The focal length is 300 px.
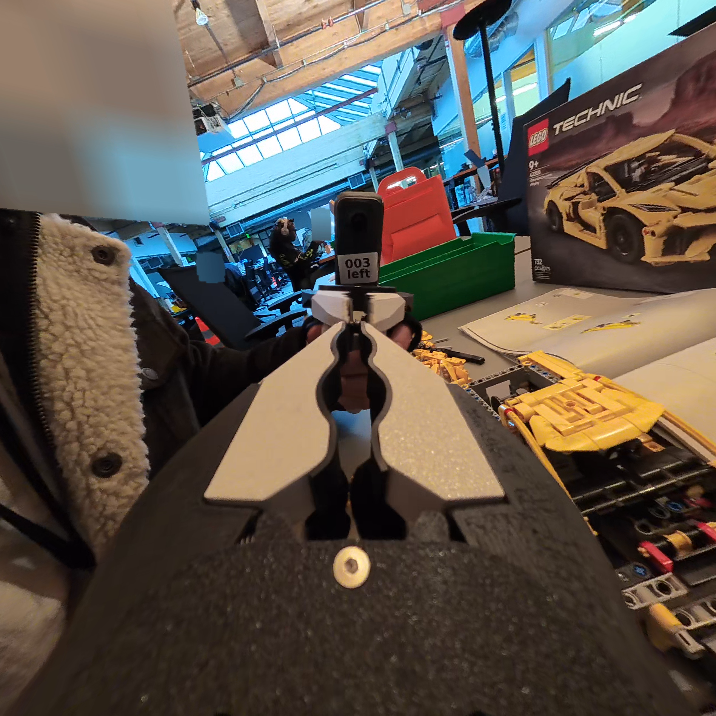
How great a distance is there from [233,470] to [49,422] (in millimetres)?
231

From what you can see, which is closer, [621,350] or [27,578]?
[27,578]

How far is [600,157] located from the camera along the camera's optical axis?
1.338 feet

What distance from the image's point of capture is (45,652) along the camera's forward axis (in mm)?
180

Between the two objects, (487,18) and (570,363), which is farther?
(487,18)

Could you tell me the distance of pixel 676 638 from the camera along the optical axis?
0.12 metres

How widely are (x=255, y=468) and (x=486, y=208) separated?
125.6 cm

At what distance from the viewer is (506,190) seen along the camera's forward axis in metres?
1.39

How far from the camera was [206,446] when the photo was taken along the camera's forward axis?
0.07m

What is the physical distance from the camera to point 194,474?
0.224 ft

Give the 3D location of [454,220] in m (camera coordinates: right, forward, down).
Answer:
(0.353, 1.125, -0.509)

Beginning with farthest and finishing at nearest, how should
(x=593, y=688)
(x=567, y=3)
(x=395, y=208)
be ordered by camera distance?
(x=567, y=3), (x=395, y=208), (x=593, y=688)

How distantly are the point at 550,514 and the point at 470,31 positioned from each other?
351.0 cm

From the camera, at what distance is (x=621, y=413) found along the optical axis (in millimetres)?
178

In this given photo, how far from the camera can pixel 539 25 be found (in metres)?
4.19

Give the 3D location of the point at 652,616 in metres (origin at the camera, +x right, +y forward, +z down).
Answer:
(0.126, 0.131, 0.111)

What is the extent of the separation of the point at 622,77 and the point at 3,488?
695mm

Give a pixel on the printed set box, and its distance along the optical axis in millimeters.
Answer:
(622, 191), 399 millimeters
